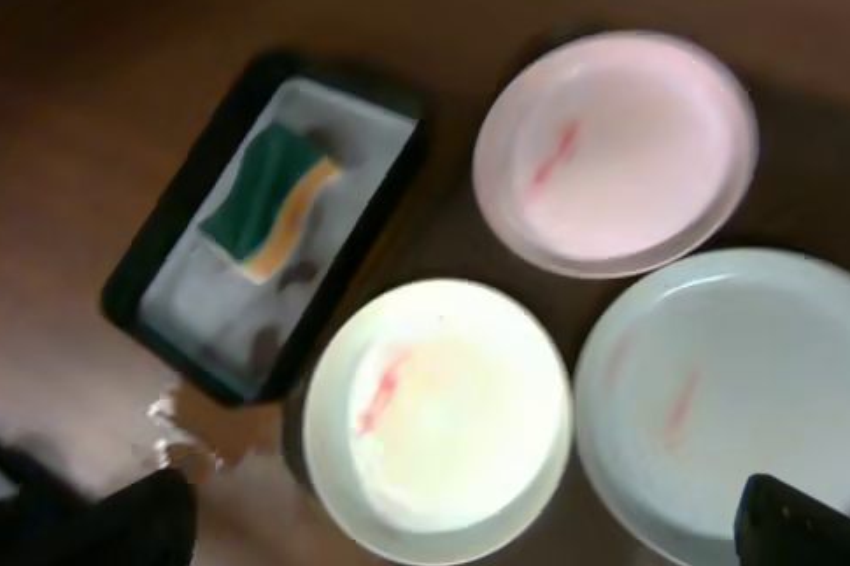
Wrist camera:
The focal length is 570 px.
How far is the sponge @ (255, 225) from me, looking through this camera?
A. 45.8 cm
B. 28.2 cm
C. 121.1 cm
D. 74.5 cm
A.
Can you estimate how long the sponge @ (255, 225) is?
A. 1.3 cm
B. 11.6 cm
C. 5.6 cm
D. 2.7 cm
B.
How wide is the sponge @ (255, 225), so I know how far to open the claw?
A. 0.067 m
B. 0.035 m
A.
